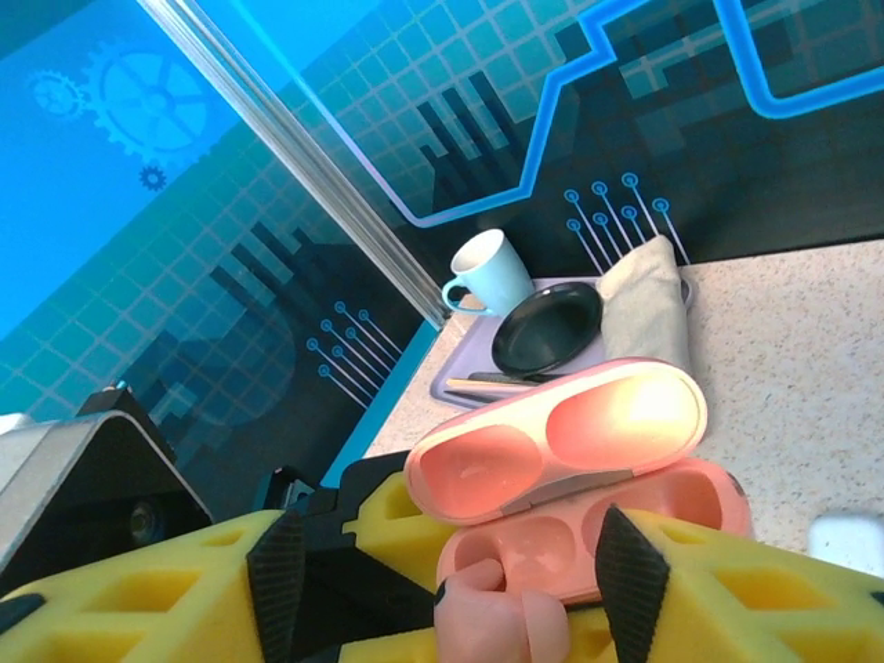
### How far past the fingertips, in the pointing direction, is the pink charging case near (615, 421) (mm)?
Approximately 34 mm.

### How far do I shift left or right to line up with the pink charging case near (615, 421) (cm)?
3.7 cm to the right.

